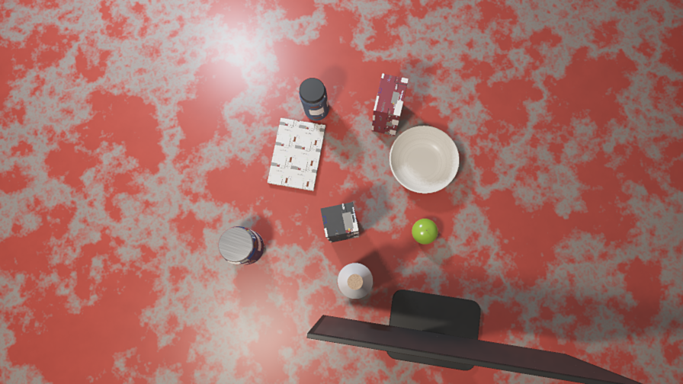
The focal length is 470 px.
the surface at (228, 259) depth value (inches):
43.3
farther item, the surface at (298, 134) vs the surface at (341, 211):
surface at (298, 134)
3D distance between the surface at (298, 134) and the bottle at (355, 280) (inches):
19.7
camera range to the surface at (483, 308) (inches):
46.6
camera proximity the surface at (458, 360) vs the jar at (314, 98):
surface at (458, 360)
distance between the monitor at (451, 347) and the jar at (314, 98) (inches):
25.3
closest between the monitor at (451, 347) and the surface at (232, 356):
monitor at (451, 347)
